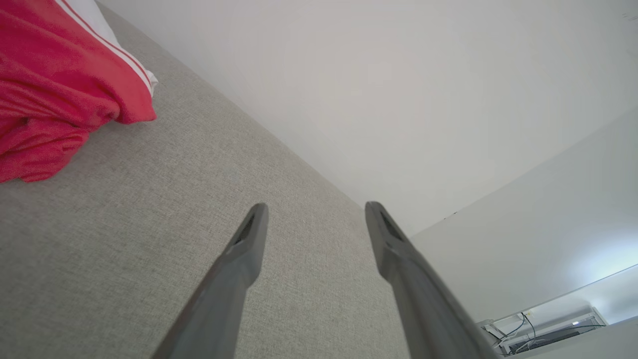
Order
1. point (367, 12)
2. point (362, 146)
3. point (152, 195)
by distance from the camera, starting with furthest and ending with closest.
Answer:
point (362, 146) → point (367, 12) → point (152, 195)

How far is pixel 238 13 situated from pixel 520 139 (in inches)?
28.22

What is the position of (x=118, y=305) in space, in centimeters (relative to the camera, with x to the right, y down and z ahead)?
(-12.2, 8.3, 14.4)

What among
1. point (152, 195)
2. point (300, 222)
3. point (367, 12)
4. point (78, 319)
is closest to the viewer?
point (78, 319)

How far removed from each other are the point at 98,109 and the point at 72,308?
0.398ft

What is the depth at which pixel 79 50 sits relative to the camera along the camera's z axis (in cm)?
14.6

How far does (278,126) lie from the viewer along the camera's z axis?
57.2cm

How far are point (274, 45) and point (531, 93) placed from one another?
578mm

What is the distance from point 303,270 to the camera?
253 millimetres

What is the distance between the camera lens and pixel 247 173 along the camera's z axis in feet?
0.950

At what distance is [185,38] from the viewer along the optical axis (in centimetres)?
45.6

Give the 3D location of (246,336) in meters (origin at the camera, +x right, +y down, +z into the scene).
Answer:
(-0.054, 0.126, 0.182)

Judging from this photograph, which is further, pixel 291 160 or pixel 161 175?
pixel 291 160

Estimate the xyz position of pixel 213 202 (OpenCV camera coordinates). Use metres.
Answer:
(-0.099, 0.029, 0.232)

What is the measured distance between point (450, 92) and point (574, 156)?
0.453 m

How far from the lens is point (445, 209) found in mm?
755

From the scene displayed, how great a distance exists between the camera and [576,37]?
0.462 m

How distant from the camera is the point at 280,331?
0.201 meters

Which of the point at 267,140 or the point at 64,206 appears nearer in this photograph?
the point at 64,206

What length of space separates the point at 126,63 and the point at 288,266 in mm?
225

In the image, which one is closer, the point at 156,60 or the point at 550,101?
the point at 156,60

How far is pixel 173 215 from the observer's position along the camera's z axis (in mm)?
199

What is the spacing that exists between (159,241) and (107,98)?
0.107m
